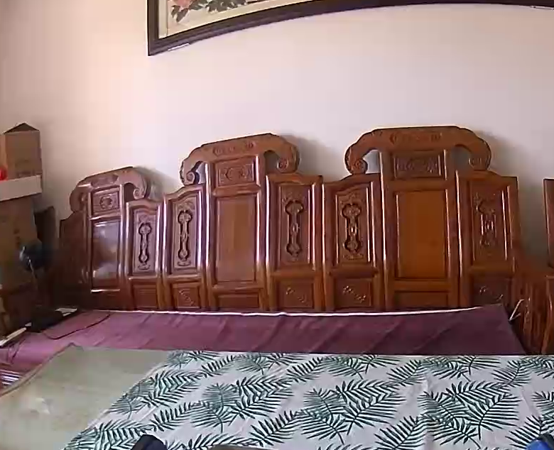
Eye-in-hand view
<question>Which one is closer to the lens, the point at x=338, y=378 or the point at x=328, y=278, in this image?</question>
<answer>The point at x=338, y=378.</answer>
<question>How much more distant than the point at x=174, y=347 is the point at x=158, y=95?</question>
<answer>~0.52 metres.</answer>
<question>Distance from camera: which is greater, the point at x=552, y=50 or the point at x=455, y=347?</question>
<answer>The point at x=552, y=50.</answer>
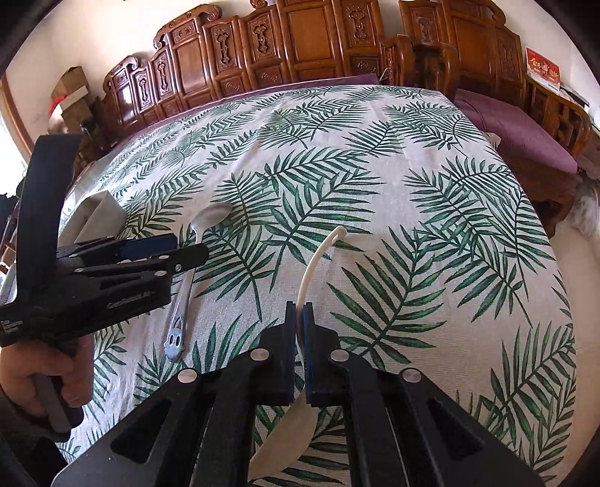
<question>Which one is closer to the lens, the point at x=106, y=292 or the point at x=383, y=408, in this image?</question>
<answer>The point at x=383, y=408.</answer>
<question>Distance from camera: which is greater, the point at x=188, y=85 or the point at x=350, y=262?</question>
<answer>The point at x=188, y=85.</answer>
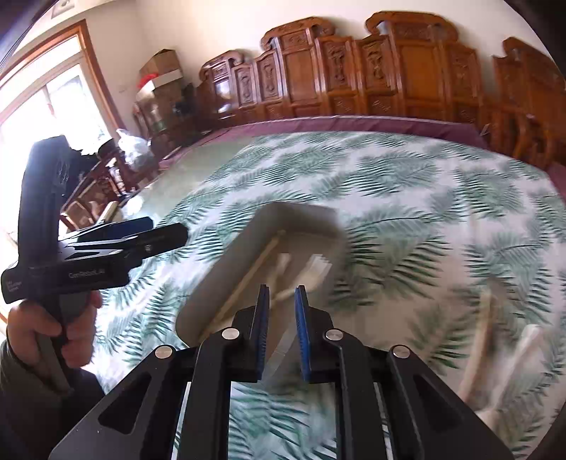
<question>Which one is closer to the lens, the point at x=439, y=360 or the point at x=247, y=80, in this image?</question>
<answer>The point at x=439, y=360.</answer>
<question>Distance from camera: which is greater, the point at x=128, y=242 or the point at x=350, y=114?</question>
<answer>The point at x=350, y=114.</answer>
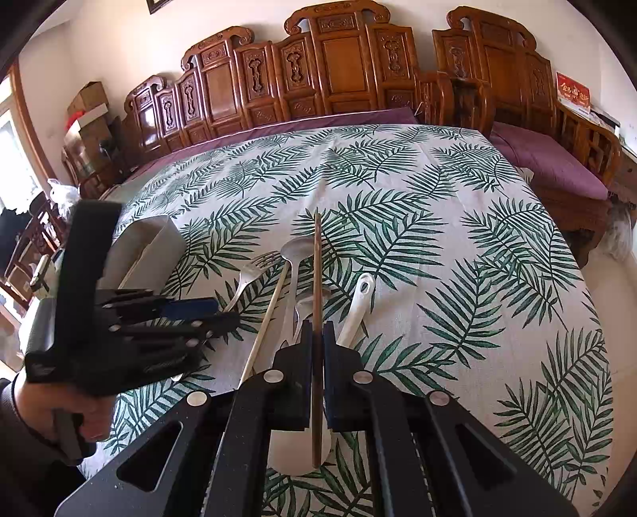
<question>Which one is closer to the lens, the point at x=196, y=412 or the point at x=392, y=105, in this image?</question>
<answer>The point at x=196, y=412.</answer>
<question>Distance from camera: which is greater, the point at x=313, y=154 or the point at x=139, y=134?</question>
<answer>The point at x=139, y=134.</answer>
